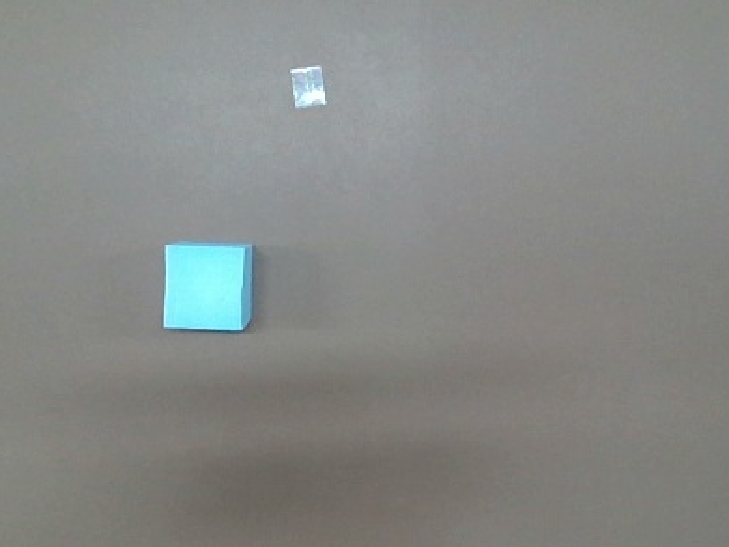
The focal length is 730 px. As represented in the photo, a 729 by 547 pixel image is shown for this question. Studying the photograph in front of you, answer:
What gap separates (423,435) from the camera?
1.995 feet

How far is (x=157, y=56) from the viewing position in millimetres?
565

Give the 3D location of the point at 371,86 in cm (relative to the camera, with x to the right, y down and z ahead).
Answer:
(0.5, -14.6, 57.7)

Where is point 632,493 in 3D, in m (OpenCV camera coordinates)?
(0.232, 0.192, 0.624)

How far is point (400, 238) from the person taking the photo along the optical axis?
0.59 metres

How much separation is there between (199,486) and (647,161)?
0.46 meters

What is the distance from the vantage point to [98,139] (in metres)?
0.57

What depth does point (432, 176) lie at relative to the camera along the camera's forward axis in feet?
1.93

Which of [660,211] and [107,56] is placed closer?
[107,56]

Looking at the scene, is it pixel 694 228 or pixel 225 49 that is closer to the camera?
pixel 225 49

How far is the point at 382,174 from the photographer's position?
23.03 inches

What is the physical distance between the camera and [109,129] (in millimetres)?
568

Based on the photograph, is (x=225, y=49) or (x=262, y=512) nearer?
(x=225, y=49)

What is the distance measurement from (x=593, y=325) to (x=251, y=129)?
1.058 ft

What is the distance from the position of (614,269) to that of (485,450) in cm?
18.5

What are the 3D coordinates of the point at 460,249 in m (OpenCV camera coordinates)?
(0.078, -0.019, 0.595)

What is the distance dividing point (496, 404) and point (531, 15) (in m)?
0.31

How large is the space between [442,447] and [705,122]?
0.34 m

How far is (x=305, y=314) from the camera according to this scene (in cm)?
59.3

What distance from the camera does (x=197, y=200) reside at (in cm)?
57.8

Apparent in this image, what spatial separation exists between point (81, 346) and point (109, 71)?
22.0 centimetres
